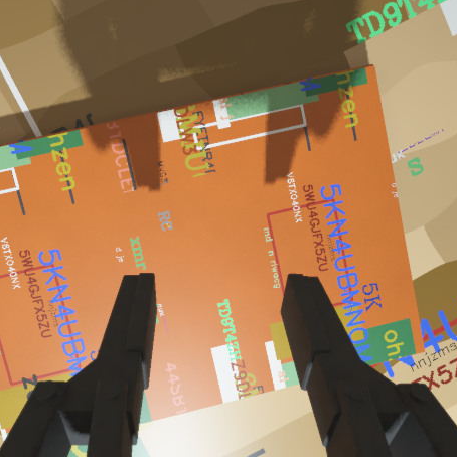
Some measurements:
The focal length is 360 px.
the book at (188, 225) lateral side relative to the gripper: Left
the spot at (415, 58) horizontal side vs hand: Right
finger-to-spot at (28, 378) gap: 0.11 m
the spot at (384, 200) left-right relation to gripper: Right
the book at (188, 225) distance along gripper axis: 0.05 m
